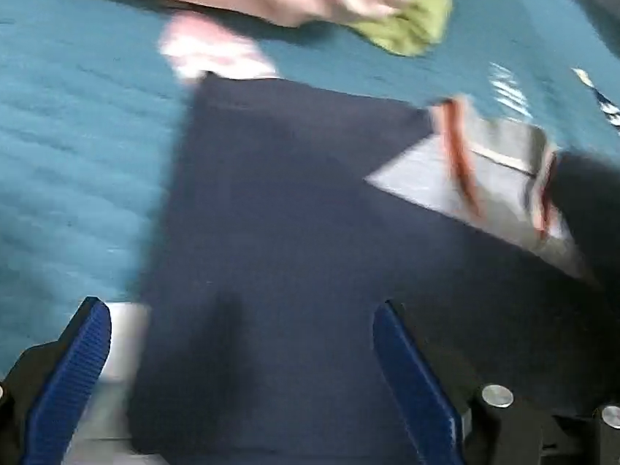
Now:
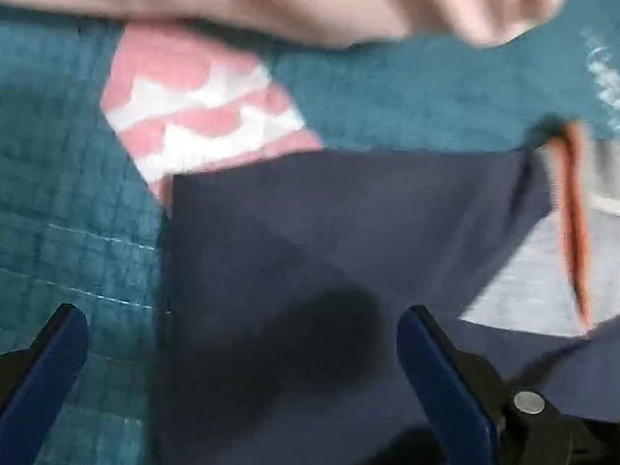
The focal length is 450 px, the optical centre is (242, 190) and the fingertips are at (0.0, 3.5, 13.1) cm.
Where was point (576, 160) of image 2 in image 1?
[458, 116]
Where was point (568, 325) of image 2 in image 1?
[459, 216]
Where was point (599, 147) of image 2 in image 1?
[488, 122]
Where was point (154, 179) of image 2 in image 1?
[187, 78]
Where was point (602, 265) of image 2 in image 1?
[490, 189]
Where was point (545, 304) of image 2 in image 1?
[436, 193]
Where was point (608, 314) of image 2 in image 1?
[500, 223]
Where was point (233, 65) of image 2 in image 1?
[240, 38]
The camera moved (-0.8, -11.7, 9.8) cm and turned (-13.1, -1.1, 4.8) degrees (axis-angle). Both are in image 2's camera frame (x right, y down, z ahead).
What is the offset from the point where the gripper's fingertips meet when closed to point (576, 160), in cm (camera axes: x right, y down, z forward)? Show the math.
Match in image 1: (458, 116)
Lens distortion: large, but it mostly cancels out here
Without the rotation = (458, 116) rotated by (13.1, 1.1, -4.8) degrees = (473, -17)
Shift in y = -17 − 160 = -177 px
Pixels from centre = -17 − 190 = -207 px
Depth = (focal length × move down − pixels from centre × move ahead) ÷ shift = (450 × (-11.7) − (-207) × 9.8) ÷ (-177) = (-5265 − (-2028.6)) ÷ (-177) = -3236.4 ÷ (-177) = 18.3 cm
Right of the camera ≈ 17.1 cm
Down from the camera ≈ -1.5 cm
From the fingertips = (right, down, depth) − fingertips = (17.1, -1.5, 18.3) − (0.0, 3.5, 13.1) = (17.1, -5.0, 5.2) cm
Is that point where the fingertips would close? no
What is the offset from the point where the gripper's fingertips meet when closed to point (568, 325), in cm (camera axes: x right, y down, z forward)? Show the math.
Match in image 1: (459, 216)
Lens distortion: too large to triangulate
Depth by eye ≈ 15.6 cm
Right of the camera ≈ 14.7 cm
Down from the camera ≈ 6.1 cm
From the fingertips = (right, down, depth) − fingertips = (14.7, 6.1, 15.6) − (0.0, 3.5, 13.1) = (14.7, 2.6, 2.5) cm
Is that point where the fingertips would close? no
